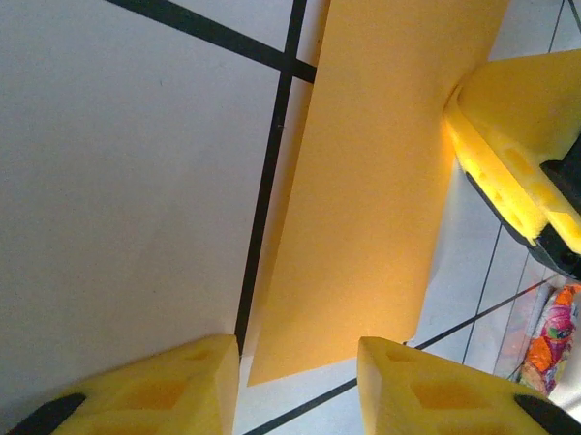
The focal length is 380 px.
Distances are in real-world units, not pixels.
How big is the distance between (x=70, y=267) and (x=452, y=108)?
0.417 ft

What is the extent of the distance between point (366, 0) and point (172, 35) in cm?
5.7

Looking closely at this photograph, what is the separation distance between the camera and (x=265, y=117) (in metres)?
0.086

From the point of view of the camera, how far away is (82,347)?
0.069m

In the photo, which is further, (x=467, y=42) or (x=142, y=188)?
(x=467, y=42)

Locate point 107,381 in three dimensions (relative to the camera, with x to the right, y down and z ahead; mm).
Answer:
(-33, 30, 69)

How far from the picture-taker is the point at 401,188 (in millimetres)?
133

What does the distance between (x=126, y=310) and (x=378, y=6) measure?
97 millimetres

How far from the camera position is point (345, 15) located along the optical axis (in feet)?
0.308

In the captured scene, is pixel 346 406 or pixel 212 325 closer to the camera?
pixel 212 325

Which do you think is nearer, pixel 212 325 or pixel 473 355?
pixel 212 325

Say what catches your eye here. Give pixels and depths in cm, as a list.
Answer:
- paper (370, 174): 11.8 cm

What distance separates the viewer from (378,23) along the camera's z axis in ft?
0.339

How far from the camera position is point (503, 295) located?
11.26 inches

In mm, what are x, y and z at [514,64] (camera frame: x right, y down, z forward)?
(66, -45, 111)

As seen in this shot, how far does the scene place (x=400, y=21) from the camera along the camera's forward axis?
0.361 feet

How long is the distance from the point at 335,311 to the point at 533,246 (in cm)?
8.8

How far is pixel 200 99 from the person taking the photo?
7.3 cm
